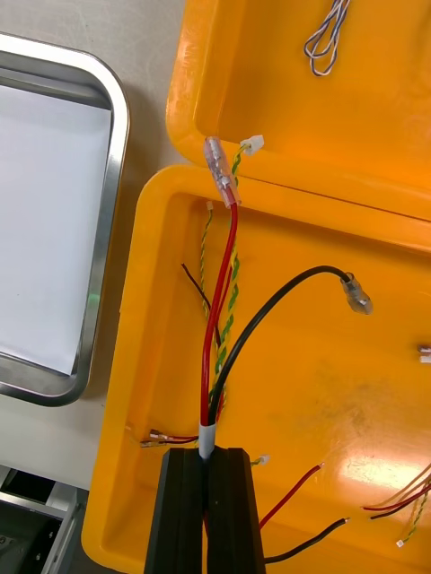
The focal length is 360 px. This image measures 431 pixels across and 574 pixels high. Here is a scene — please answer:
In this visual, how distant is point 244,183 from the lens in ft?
0.61

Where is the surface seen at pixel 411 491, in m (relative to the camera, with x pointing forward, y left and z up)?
(0.298, -0.173, -0.175)

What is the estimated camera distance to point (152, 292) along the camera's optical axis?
212mm

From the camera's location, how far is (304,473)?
304 mm

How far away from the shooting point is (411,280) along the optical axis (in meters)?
0.25

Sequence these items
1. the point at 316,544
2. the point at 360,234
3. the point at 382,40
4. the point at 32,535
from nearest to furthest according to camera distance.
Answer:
1. the point at 360,234
2. the point at 382,40
3. the point at 316,544
4. the point at 32,535

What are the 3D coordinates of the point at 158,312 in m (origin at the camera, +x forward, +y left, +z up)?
(0.252, 0.035, -0.018)

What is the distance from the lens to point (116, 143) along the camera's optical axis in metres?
0.22

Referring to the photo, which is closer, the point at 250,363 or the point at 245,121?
the point at 245,121

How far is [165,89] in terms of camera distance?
9.54 inches

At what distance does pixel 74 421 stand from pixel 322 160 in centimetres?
30.4

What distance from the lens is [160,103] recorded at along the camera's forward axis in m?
0.24

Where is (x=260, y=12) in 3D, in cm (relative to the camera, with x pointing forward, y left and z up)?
(22.1, -3.3, 17.4)

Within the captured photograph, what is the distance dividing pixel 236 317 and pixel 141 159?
0.451ft

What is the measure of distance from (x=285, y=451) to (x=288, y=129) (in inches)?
10.05

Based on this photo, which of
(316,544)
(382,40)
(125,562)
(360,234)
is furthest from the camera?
(316,544)

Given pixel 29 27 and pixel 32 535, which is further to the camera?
pixel 32 535

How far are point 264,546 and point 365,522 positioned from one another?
9.3 centimetres

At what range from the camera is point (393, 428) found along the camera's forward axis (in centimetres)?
28.4

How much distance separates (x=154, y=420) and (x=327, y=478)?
15.7 centimetres

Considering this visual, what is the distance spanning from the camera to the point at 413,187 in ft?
0.59

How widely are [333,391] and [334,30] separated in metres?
0.25

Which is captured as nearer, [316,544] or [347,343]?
[347,343]
